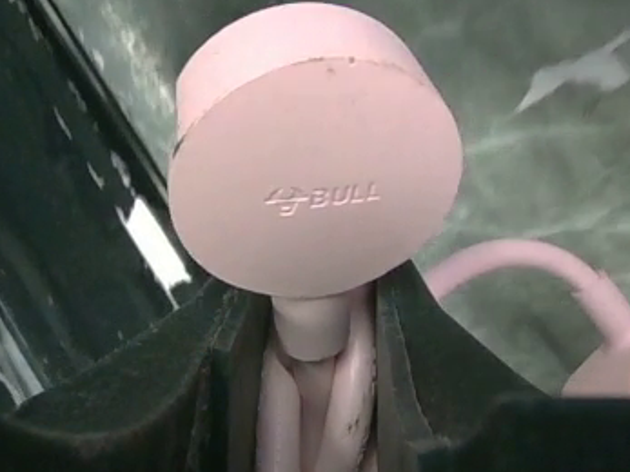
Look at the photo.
**Question:** Who is nearer to the camera, pixel (600,431) or pixel (69,244)?
**Answer:** pixel (600,431)

**Question:** camera to pixel (220,224) distance pls
Report lengths in centimetres. A rough figure will do. Spell it out.
**Answer:** ten centimetres

**Question:** Where along the depth axis is pixel (137,166), counting from the camera, in centimetres? A rough figure will do. Spell it out.
**Answer:** twenty-five centimetres

**Question:** Camera distance of pixel (289,55), in centimetres? A rough figure will do. Spell it out.
**Answer:** eight centimetres

**Question:** Say which is more distant from the camera: pixel (304,126) or pixel (142,78).
**Answer:** pixel (142,78)

